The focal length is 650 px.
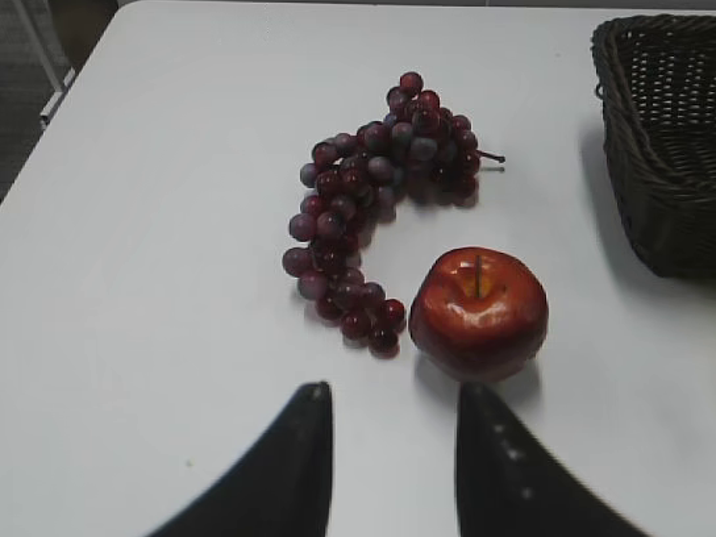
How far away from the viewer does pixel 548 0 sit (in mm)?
687

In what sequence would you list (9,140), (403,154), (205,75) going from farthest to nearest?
(9,140) > (205,75) > (403,154)

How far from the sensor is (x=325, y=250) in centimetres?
40.8

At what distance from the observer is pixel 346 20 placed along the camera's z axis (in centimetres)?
65.2

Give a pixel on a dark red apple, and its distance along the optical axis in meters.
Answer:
(481, 311), 0.323 meters

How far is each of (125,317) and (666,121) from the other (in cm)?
42.5

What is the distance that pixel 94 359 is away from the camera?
15.73 inches

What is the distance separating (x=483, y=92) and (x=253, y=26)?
0.248 meters

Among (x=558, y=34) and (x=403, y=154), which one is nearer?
(x=403, y=154)

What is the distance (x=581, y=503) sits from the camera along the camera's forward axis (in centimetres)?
7.9

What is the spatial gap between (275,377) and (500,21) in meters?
0.445

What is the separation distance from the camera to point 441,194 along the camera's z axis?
48.2 centimetres

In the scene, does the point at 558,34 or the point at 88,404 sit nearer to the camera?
the point at 88,404

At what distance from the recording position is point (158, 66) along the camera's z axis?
1.994 ft

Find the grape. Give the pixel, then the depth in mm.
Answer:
[373,203], 463 mm

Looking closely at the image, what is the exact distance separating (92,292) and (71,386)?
7.0cm

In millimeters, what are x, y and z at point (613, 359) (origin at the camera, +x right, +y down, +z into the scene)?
(152, 54, 383)

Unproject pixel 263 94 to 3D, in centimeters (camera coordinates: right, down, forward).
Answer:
(-8.3, -15.4, 57.4)

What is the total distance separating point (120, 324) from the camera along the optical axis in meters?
0.416
